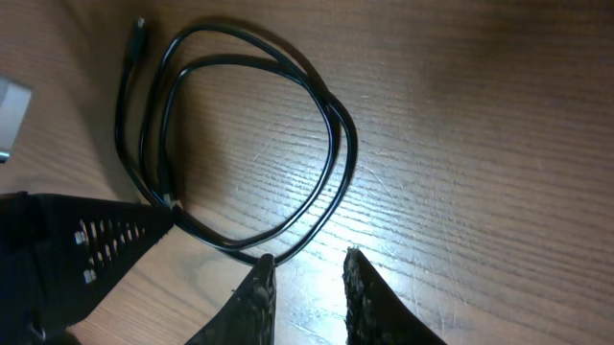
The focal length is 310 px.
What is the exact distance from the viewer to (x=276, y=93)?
180 mm

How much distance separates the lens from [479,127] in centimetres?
14.8

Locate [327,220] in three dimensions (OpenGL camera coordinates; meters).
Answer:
(0.014, -0.030, -0.190)

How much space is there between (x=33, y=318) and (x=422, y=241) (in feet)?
0.64

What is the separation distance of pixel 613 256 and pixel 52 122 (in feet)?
1.24

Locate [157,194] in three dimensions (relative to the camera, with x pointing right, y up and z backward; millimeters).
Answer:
(-110, -17, -234)

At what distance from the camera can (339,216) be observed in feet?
0.61

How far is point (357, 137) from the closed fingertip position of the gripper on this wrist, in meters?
0.10

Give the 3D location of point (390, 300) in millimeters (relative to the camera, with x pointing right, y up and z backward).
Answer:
(18, -27, -66)

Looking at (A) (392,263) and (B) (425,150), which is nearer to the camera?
(B) (425,150)

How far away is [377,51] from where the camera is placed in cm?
15.5

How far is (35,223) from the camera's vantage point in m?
0.14

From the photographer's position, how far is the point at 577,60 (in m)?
0.13

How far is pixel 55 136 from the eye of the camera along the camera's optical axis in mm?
259

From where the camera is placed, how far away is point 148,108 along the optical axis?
0.21 meters

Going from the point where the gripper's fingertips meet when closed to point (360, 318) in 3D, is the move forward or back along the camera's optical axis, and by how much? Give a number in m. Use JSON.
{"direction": "back", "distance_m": 0.018}

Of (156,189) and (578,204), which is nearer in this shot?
(578,204)

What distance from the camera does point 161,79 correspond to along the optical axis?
0.21m

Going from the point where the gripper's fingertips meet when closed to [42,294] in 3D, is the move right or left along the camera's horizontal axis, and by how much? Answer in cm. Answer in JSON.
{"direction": "left", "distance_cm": 12.0}

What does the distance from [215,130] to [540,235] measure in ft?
0.62

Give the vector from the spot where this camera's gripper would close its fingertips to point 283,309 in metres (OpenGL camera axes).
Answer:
(-0.014, -0.063, -0.126)

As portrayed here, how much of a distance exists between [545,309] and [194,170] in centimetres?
22.1

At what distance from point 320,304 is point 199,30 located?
0.19 m

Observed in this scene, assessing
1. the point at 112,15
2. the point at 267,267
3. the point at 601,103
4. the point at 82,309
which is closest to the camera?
the point at 267,267

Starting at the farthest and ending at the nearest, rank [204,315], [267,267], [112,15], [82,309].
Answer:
[204,315] > [112,15] > [82,309] > [267,267]

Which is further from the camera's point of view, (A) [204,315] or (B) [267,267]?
(A) [204,315]

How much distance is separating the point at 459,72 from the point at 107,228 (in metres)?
0.20
